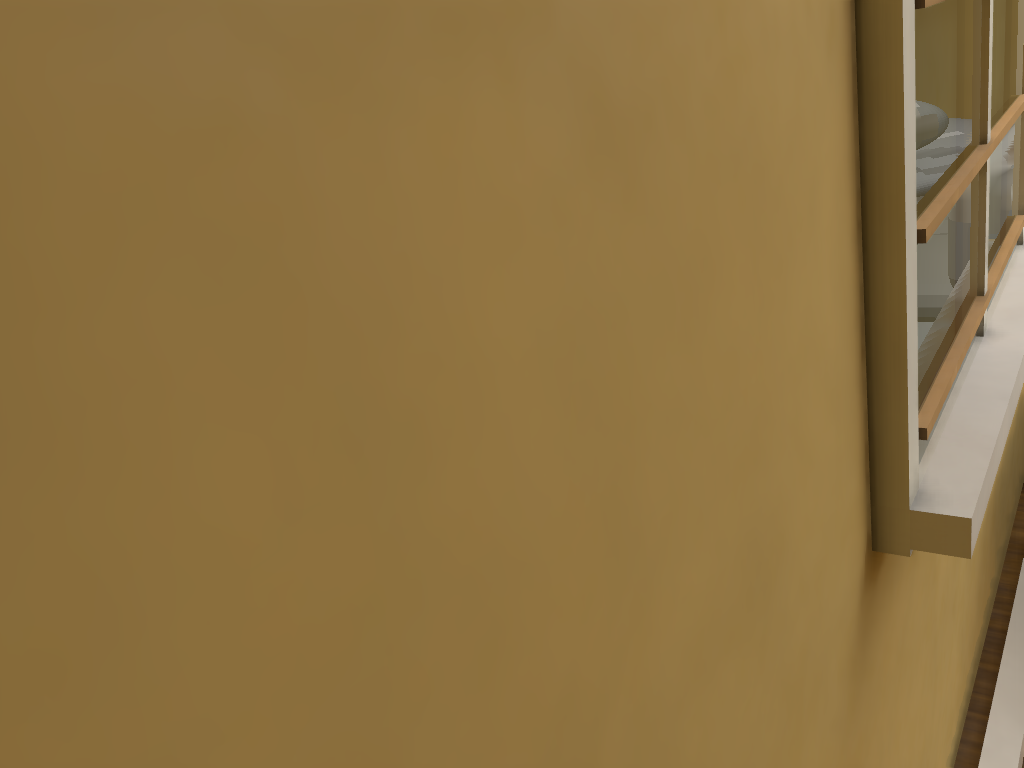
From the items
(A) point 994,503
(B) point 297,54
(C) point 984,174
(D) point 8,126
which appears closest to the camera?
(D) point 8,126

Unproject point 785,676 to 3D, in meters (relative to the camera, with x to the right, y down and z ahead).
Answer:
(0.234, 0.250, 0.749)

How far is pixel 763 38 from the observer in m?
0.606

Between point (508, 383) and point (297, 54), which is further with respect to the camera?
point (508, 383)

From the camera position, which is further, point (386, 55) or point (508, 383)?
point (508, 383)

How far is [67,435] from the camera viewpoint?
8.80 inches

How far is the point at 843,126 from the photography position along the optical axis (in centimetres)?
78.2

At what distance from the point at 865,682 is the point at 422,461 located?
33.86 inches

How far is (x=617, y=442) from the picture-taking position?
1.540 feet

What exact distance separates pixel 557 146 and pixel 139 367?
9.02 inches

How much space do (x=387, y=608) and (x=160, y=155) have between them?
178 mm

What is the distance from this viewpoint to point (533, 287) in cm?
39.3

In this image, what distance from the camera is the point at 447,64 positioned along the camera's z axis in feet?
1.099

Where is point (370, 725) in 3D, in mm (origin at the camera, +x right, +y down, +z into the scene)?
(-52, 126, 324)

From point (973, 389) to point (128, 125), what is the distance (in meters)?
1.198

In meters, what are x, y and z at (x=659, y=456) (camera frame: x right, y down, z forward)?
(0.086, 0.042, 0.513)

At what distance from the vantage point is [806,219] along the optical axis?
71.2cm

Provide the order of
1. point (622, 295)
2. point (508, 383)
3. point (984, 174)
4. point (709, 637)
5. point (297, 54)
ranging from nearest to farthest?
point (297, 54) < point (508, 383) < point (622, 295) < point (709, 637) < point (984, 174)

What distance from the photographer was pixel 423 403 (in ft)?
1.105

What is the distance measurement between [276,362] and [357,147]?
0.263ft

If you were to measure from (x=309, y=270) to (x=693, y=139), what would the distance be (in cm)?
31.4

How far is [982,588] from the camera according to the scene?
189.6 cm

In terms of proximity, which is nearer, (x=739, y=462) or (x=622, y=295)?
(x=622, y=295)
